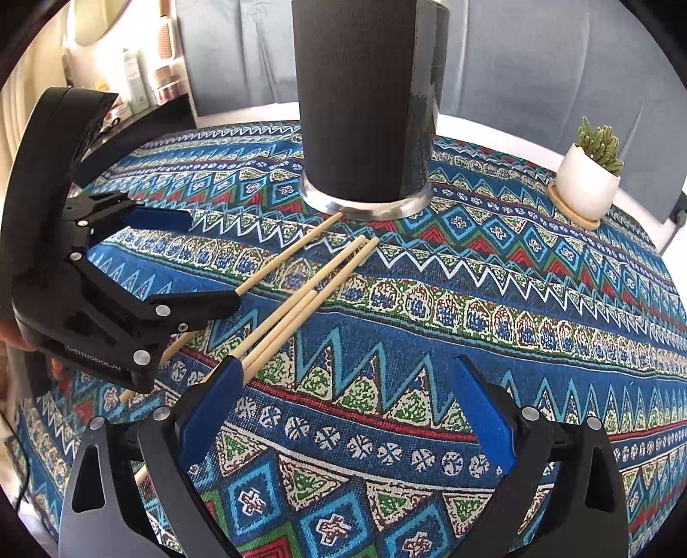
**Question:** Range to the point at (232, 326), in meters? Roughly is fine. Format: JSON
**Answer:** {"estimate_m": 0.14}

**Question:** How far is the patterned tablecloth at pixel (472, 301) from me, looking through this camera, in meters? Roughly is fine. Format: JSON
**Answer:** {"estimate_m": 0.14}

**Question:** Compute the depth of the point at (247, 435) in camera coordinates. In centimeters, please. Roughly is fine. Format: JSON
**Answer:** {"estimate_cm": 10}

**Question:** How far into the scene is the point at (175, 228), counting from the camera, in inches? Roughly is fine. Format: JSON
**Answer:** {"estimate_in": 7}

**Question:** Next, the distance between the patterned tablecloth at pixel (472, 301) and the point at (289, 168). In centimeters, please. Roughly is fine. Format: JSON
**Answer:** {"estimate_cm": 20}

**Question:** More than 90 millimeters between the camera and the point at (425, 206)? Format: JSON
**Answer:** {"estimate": true}

